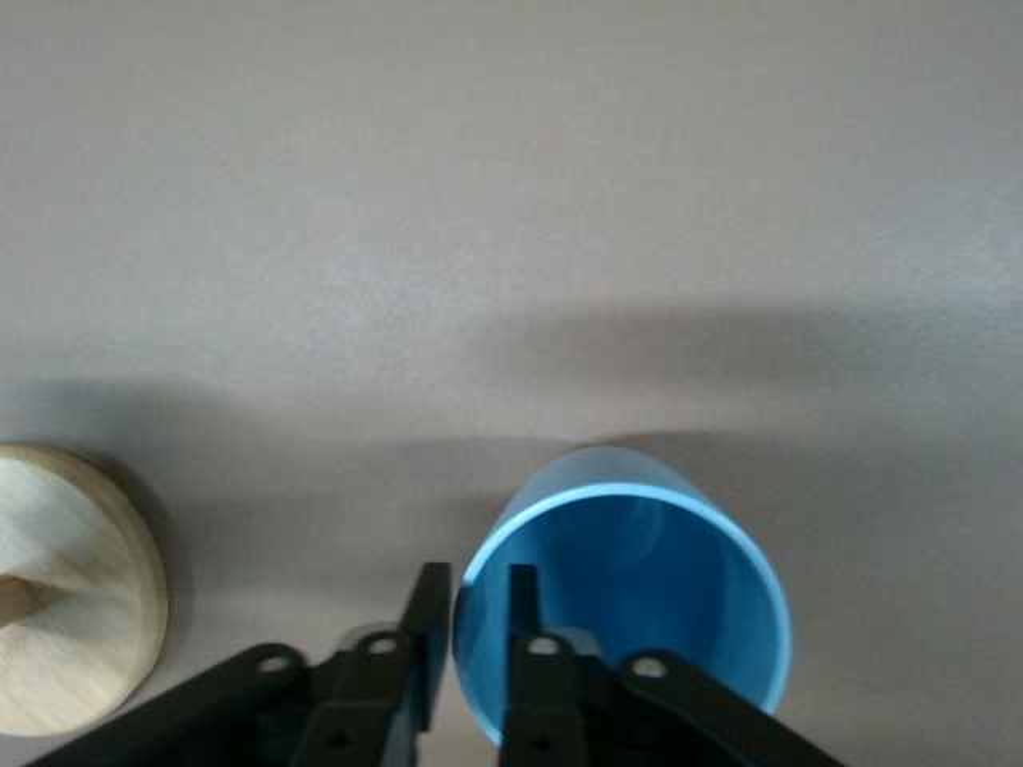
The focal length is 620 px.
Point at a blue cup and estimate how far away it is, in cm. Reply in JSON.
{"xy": [644, 568], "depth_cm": 23.8}
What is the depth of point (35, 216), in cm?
25.8
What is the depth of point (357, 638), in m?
0.127
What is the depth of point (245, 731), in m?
0.102
